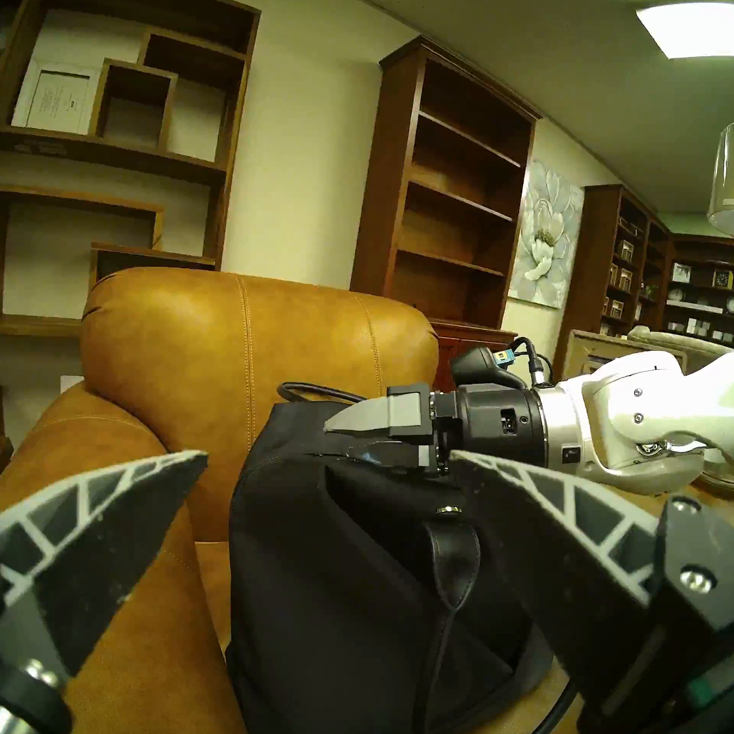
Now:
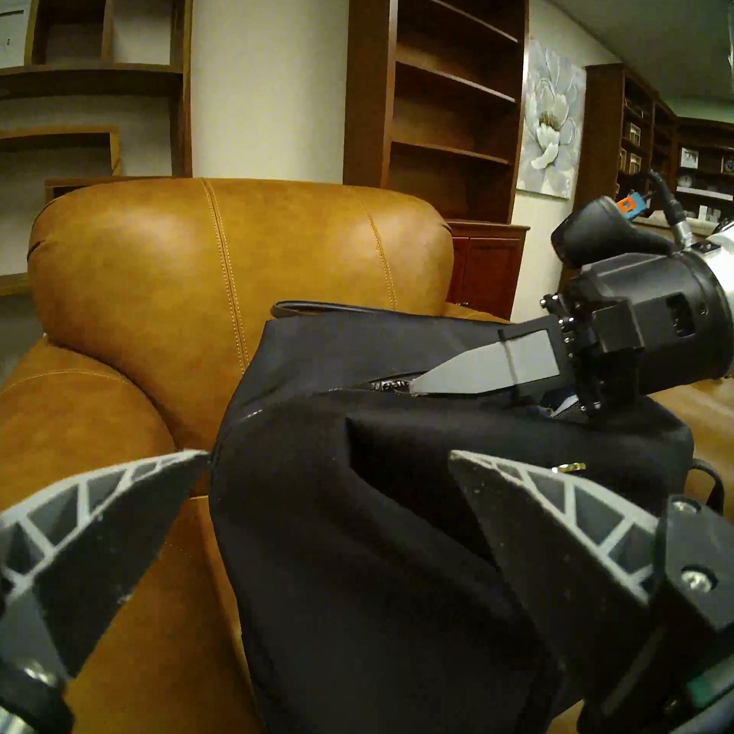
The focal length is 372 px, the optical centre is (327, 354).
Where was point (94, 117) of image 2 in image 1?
[143, 194]
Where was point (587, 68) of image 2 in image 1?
[586, 188]
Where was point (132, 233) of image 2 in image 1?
[177, 313]
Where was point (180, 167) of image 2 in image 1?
[211, 249]
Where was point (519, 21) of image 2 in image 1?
[523, 147]
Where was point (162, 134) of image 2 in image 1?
[199, 217]
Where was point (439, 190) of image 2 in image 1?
[438, 293]
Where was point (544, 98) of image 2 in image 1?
[541, 216]
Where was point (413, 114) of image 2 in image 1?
[420, 226]
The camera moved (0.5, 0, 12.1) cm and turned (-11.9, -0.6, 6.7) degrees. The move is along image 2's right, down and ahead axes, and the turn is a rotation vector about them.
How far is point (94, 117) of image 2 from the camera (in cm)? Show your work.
Match in image 1: (143, 194)
Lens distortion: too large to triangulate
Depth ≈ 119.3 cm
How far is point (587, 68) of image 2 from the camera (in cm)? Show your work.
Match in image 1: (586, 188)
Lens distortion: too large to triangulate
Depth ≈ 231.8 cm
